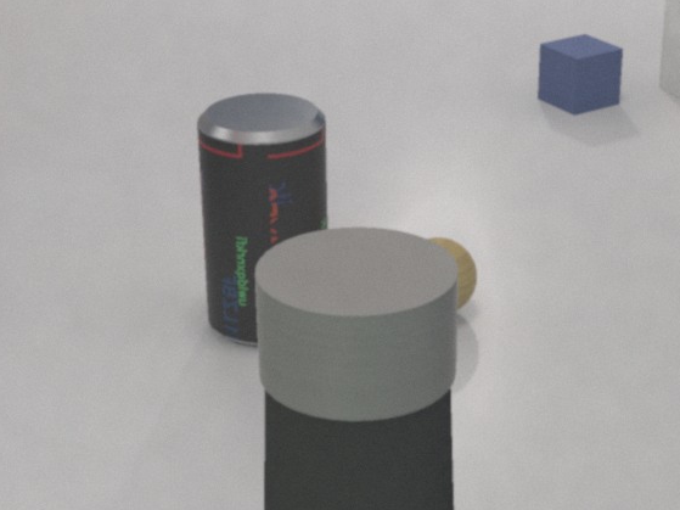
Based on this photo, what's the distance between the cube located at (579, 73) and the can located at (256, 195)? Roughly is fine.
16 inches
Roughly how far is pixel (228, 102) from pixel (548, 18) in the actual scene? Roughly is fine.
24 inches
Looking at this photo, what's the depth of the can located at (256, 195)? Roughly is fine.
31 inches
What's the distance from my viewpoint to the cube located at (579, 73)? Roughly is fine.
45 inches
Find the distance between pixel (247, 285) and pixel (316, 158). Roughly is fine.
3 inches
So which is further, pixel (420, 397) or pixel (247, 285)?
pixel (247, 285)
